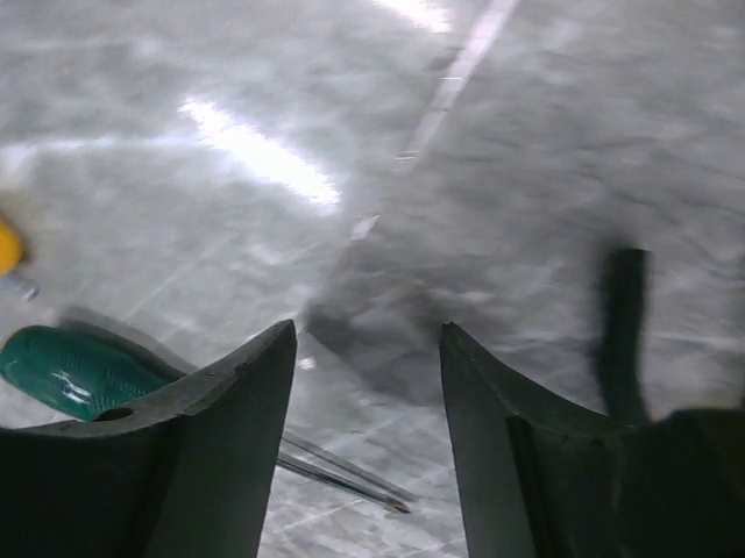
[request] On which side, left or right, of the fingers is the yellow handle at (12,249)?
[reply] left
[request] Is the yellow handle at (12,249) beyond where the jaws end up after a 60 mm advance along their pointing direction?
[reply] no
